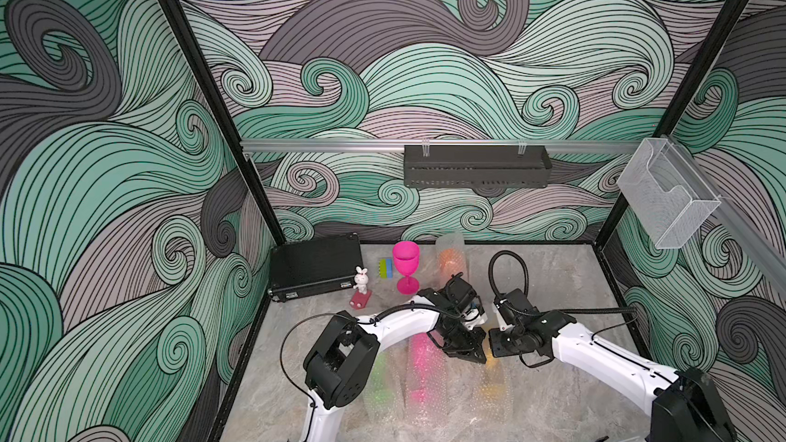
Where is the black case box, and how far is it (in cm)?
(332, 262), 117.7 cm
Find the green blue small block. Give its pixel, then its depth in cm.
(384, 267), 114.5 cm
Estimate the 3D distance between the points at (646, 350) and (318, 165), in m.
1.15
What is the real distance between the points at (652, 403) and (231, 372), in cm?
101.5
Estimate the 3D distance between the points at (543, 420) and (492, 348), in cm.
25.1
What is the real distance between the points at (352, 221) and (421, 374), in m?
0.65
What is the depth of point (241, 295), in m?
1.02
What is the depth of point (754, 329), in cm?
69.7
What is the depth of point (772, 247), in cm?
65.3
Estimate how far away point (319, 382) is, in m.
0.53
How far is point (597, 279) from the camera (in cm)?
113.9
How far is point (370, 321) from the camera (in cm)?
55.4
